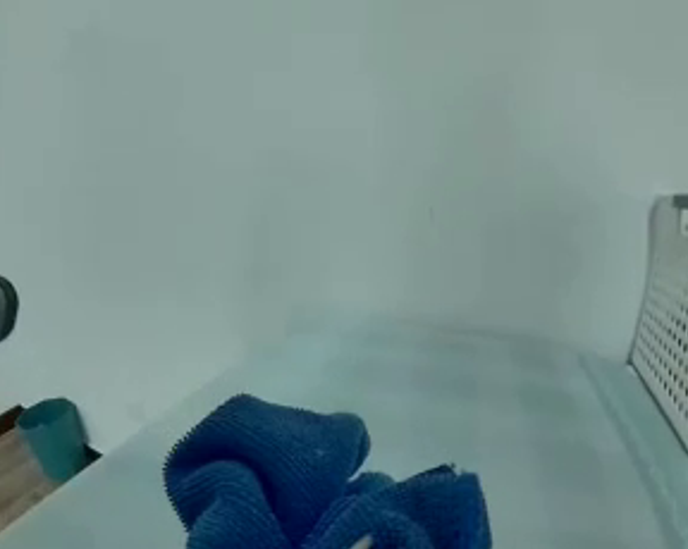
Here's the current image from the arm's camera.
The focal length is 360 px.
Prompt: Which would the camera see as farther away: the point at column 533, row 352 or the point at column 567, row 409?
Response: the point at column 533, row 352

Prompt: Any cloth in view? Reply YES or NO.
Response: YES

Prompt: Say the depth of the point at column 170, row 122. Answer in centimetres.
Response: 62.5 centimetres

